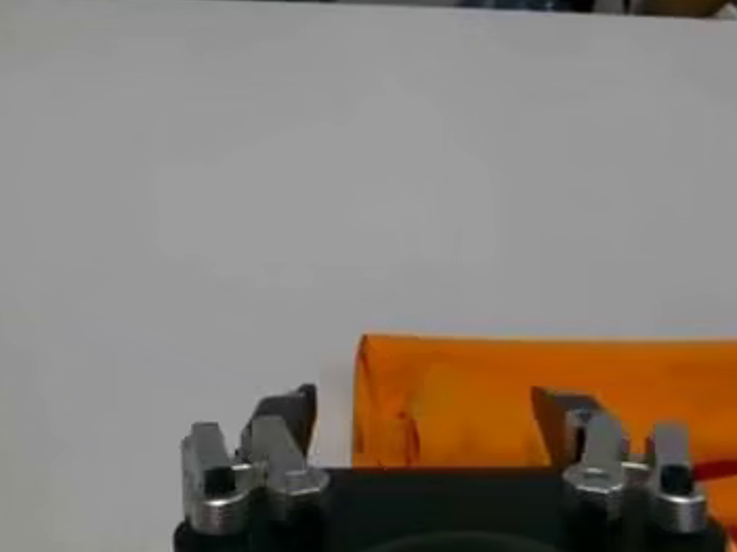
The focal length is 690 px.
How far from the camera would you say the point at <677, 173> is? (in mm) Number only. 445
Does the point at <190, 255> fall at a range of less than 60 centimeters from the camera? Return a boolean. true
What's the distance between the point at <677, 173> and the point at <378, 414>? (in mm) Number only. 289
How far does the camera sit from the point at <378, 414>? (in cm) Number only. 27.6
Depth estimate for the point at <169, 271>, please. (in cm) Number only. 33.0
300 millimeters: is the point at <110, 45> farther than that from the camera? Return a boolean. true
